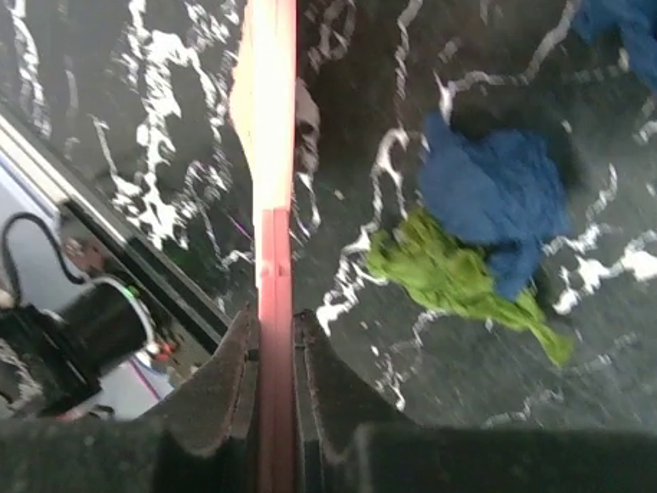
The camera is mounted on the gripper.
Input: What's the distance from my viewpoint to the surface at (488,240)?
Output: About 190 mm.
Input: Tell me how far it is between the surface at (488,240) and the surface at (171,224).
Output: About 220 mm.
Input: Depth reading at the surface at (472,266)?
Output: About 203 mm.
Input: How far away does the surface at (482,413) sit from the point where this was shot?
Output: About 262 mm.
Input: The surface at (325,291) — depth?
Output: About 287 mm.
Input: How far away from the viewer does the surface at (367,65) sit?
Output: About 205 mm.
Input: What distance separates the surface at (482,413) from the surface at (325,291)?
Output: About 93 mm.
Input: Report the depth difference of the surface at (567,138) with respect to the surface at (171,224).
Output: About -174 mm.
